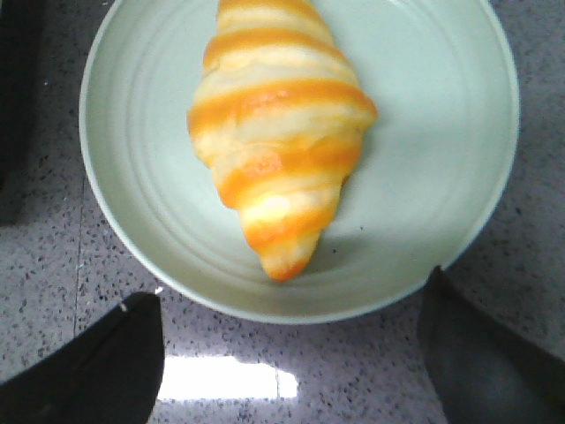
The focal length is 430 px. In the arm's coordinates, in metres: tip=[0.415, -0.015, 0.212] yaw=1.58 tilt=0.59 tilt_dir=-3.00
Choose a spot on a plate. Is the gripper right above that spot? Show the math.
Plate: pixel (433, 61)
Spot straight below the gripper: (304, 313)
Offset right in the picture ≈ 0.065 m
Offset up in the picture ≈ 0.118 m
Picture right, in the arm's axes = (cos(yaw), sin(yaw)) = (cos(1.58), sin(1.58)) = (-0.009, 1.000)
Picture up, in the arm's axes = (-sin(yaw), cos(yaw)) = (-1.000, -0.009)
Move = offset right · picture right + offset up · picture up = 0.065 · (-0.009, 1.000) + 0.118 · (-1.000, -0.009) = (-0.119, 0.064) m
New position = tip + move = (0.415, -0.015) + (-0.119, 0.064) = (0.296, 0.049) m
Distance to move = √((-0.119)² + 0.064²) = 0.135 m
Lined up (within 0.02 m)? 0.135 ≥ 0.02, so no
